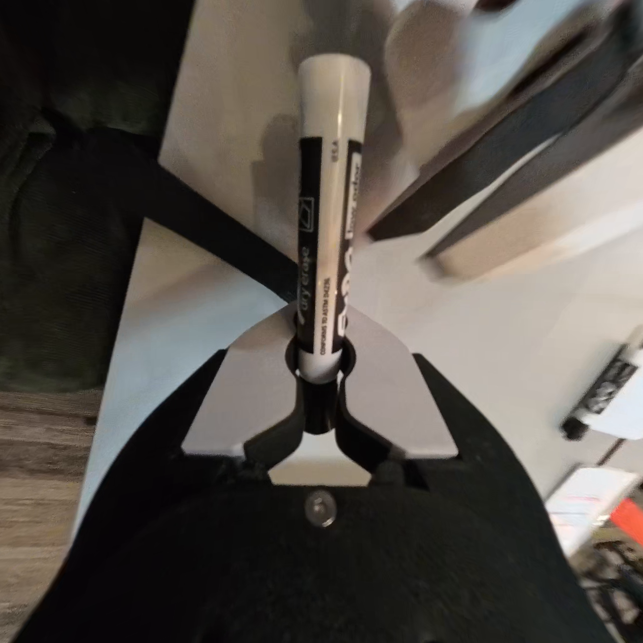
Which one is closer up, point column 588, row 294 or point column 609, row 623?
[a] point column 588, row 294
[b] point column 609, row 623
a
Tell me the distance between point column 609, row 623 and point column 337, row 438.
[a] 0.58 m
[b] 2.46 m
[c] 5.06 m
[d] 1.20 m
c
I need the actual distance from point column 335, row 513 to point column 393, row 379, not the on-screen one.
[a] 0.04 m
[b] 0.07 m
a
